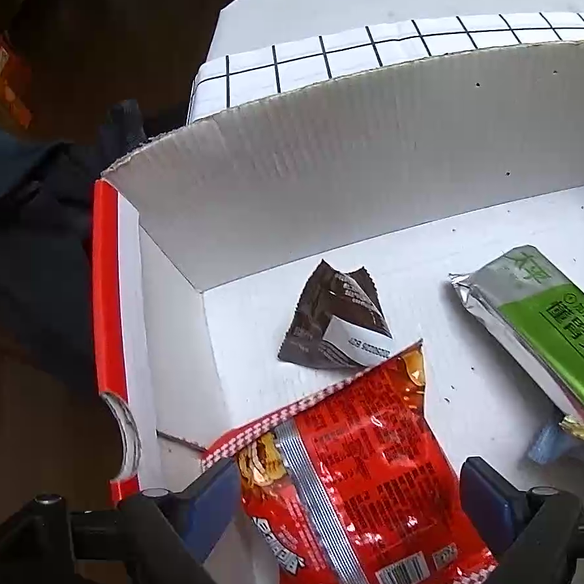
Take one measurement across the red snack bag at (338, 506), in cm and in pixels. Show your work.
True size: about 7.5 cm
Edge pixels: (262, 533), (451, 467)
Size in pixels = sqrt((451 - 262)^2 + (533 - 467)^2) = 200 px
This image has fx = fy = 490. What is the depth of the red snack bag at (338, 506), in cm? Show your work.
Depth = focal length * true size / size in pixels = 490 * 7.5 / 200 = 18.4 cm
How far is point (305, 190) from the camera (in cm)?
21.6
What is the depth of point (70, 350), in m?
0.600
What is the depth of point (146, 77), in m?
1.415
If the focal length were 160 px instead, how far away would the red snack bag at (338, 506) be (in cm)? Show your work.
Depth = focal length * true size / size in pixels = 160 * 7.5 / 200 = 6.0 cm
